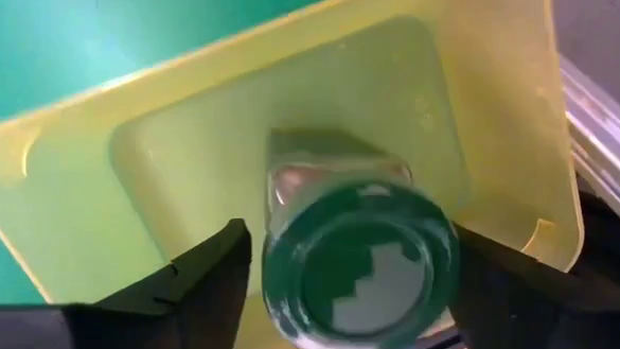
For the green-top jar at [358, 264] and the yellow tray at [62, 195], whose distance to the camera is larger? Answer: The farther one is the yellow tray.
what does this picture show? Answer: a close view from above of a green-lidded container between dark gripper fingers, over a yellowish plastic tray.
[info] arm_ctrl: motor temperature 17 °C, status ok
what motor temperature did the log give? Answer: 17 °C
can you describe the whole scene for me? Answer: a container with a shiny round green lid sits between two dark gripper fingers, above a yellowish plastic tray. the tray rests at an angle on a teal surface, with some grey and dark stuff off to the right. the picture is a bit blurry.
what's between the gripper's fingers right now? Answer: a container with a round green lid
